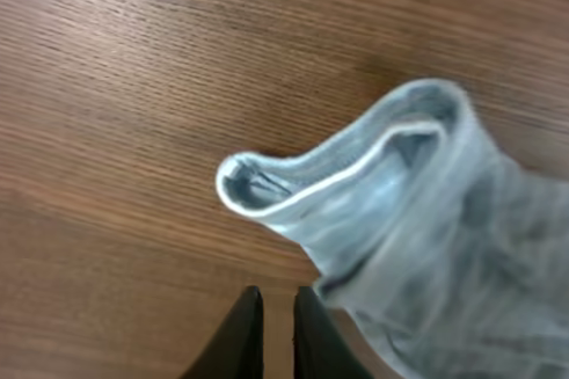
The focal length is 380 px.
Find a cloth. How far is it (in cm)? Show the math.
Pixel: (483, 263)
Edge pixels: (376, 352), (515, 162)
Span in the image = √((515 - 376)² + (352 - 162)²) = 235 px
Physical span ≈ 11.1 cm
Distance = focal length × physical span / span in the image = 380 × 11.1 / 235 = 17.9 cm
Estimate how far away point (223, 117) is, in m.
0.16
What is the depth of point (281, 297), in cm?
18.4
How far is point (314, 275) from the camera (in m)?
0.18
